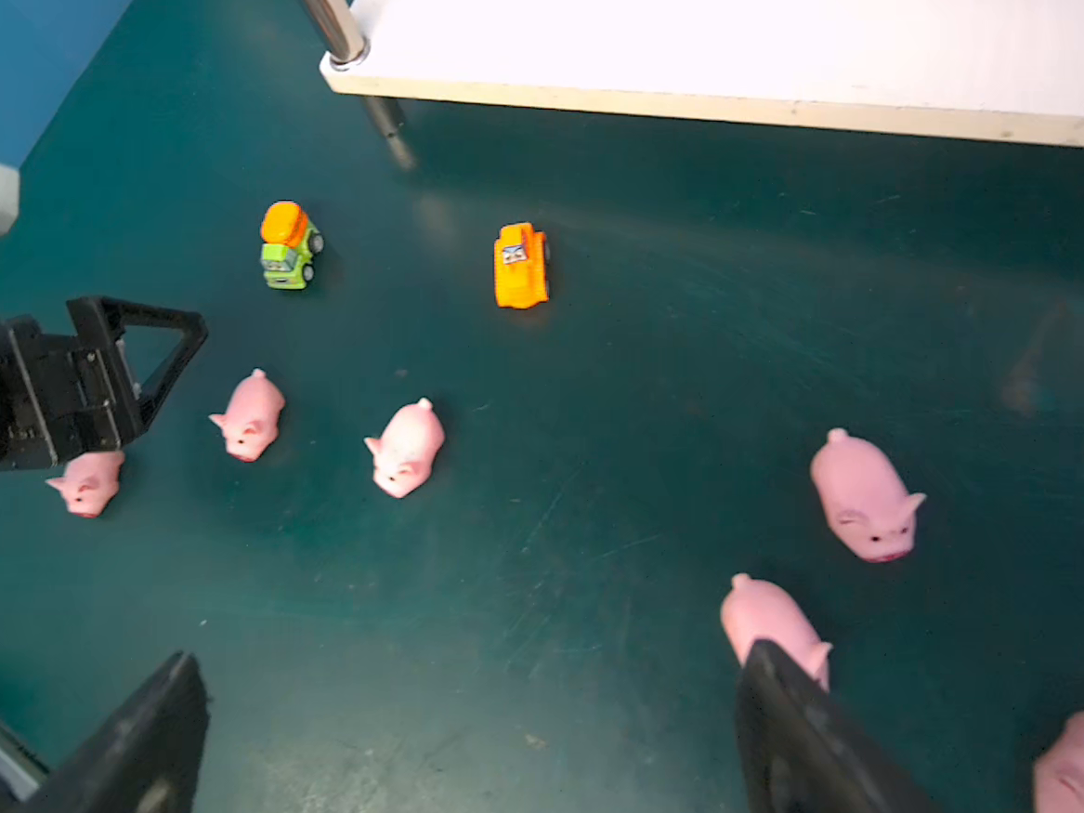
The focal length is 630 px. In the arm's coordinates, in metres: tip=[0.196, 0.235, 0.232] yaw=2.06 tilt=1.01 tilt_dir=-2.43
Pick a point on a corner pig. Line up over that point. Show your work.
Corner pig: pixel (87, 483)
Going straight down, the gripper lands at: (611, 692)
Error right in the picture ≈ -0.311 m
Error up in the picture ≈ 0.111 m
Picture right, in the arm's axes = (cos(yaw), sin(yaw)) = (cos(2.06), sin(2.06)) = (-0.470, 0.883)
Picture up, in the arm's axes = (-sin(yaw), cos(yaw)) = (-0.883, -0.470)
Move = error right × picture right + error up × picture up = -0.311 × (-0.470, 0.883) + 0.111 × (-0.883, -0.470) = (0.048, -0.327) m
New position = tip + move = (0.196, 0.235) + (0.048, -0.327) = (0.244, -0.092) m
Length of the move = √(0.048² + (-0.327)²) = 0.331 m
Lined up before moving (within 0.02 m)? 0.331 ≥ 0.02, so no
